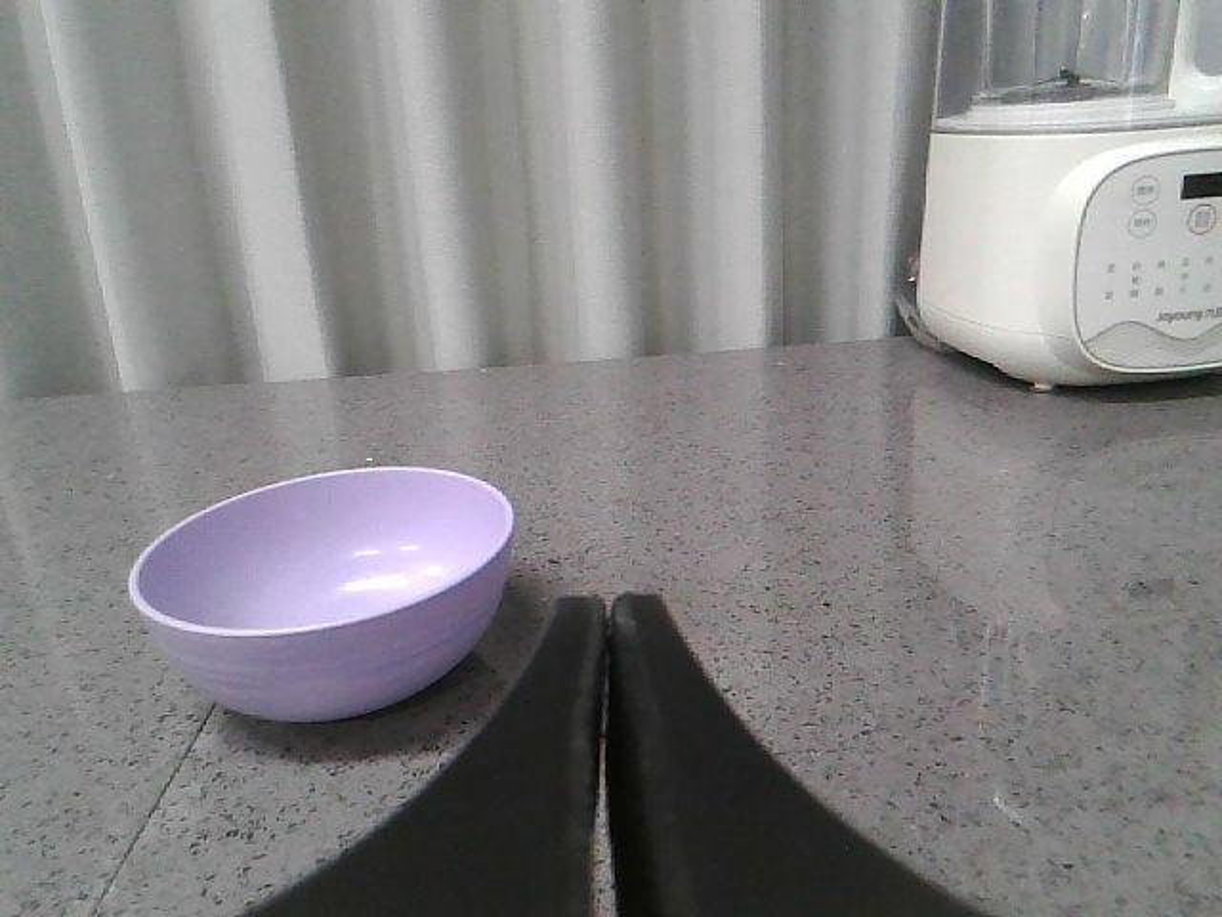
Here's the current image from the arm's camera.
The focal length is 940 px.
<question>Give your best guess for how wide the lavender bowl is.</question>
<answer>11.7cm.</answer>
